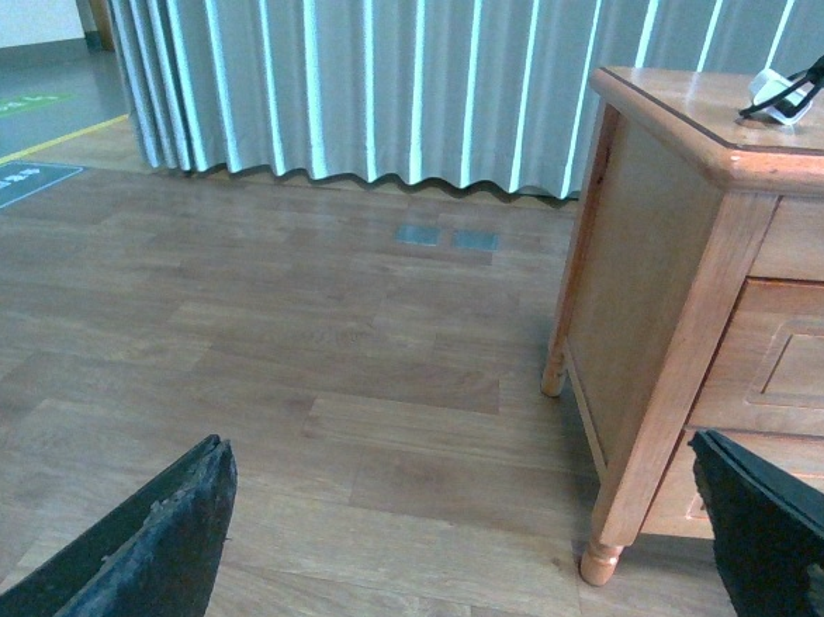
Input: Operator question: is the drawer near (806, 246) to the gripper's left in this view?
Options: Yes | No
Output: No
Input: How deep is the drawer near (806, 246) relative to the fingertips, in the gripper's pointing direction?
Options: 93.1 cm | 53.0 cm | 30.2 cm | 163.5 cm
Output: 30.2 cm
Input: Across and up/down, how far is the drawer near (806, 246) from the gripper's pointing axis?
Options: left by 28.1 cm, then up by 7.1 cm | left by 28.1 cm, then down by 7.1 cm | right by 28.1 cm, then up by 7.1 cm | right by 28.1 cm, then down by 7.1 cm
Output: right by 28.1 cm, then down by 7.1 cm
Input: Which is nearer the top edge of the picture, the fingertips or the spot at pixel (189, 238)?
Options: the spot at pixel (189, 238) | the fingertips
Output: the spot at pixel (189, 238)
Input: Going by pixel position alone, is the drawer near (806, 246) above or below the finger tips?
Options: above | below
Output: above
